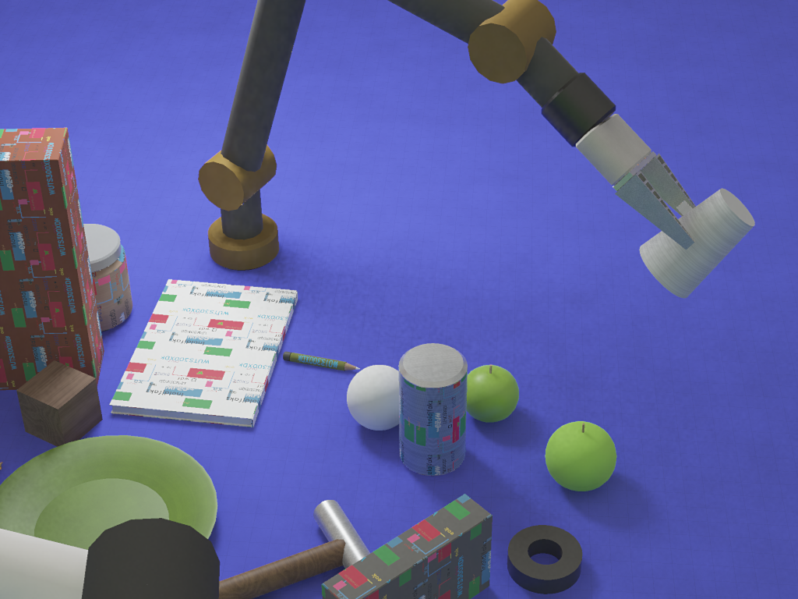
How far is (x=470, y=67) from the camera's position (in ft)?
7.025

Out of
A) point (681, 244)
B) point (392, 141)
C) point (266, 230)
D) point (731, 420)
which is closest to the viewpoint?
point (681, 244)

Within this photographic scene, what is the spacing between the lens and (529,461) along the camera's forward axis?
1.478 m

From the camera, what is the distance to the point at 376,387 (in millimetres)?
1475

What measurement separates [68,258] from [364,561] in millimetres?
458

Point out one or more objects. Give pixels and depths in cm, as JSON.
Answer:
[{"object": "pen", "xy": [318, 361], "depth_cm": 159.3}, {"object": "cup", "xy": [708, 247], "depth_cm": 140.8}]

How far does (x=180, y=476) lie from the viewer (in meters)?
1.445

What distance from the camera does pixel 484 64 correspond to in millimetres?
1440

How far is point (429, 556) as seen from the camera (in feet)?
4.109

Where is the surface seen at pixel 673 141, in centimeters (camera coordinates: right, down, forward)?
(36.7, -21.1, 197.0)

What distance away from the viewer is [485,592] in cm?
134.0

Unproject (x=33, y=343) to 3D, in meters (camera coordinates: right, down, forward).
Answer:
(-0.381, 0.046, 1.534)

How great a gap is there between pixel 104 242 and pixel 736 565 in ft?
2.465

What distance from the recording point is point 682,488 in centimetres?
144.5

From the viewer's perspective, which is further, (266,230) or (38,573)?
(266,230)

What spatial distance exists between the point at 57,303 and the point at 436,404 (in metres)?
0.410

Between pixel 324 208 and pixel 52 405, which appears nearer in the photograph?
pixel 52 405

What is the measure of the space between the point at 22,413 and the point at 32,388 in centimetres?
3.4
